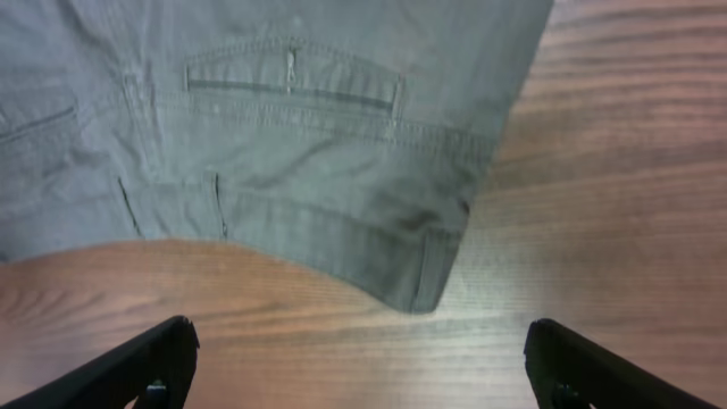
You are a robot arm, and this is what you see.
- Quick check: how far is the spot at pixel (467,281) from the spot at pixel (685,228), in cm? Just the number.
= 10.4
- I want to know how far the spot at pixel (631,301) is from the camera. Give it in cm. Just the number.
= 18.6
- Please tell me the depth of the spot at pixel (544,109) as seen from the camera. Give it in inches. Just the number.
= 6.9
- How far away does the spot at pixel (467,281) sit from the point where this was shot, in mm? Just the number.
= 211
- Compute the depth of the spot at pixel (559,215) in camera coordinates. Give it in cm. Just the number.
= 18.6
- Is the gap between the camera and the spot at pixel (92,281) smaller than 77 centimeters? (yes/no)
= yes
